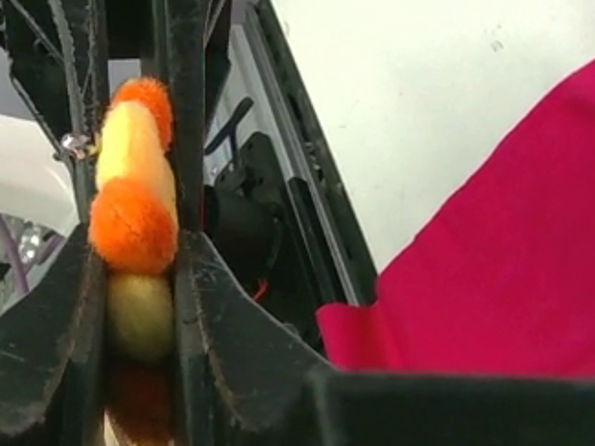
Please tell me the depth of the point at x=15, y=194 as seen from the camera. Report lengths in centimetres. It's roughly 47.2 cm from the lens.
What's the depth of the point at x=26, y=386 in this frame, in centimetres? Roughly 7.3 cm.
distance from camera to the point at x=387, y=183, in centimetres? Looks like 52.8 cm.
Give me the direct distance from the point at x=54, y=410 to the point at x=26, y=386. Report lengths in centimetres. Approximately 1.1 cm.
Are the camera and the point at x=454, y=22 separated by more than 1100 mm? no
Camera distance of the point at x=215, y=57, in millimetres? About 209 mm.
